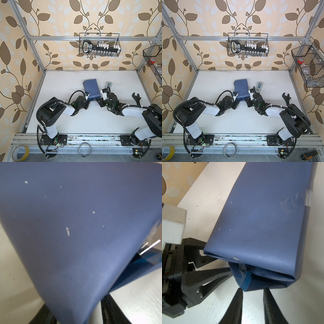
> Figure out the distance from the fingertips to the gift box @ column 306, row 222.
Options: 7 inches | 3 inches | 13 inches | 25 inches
3 inches
